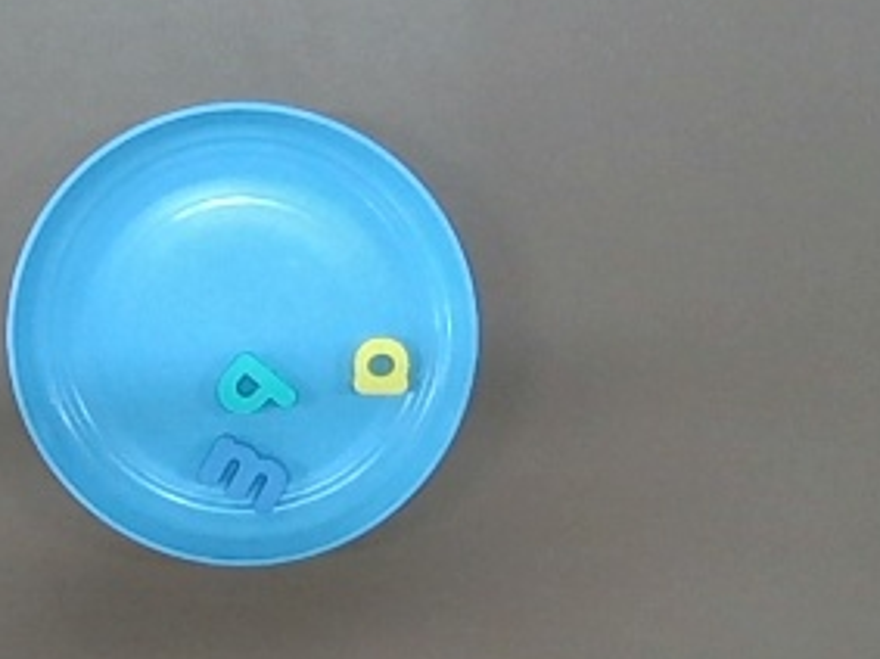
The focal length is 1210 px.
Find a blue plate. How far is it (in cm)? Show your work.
Pixel: (244, 337)
Edge pixels: (78, 498), (406, 170)
Size in pixels = sqrt((406 - 78)^2 + (498 - 170)^2) = 464 px
Actual size ≈ 19.7 cm
Depth = focal length * actual size / size in pixels = 1210 * 19.7 / 464 = 51.4 cm
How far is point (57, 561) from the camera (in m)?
0.55
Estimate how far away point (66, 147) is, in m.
0.51
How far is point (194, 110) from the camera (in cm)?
48.9
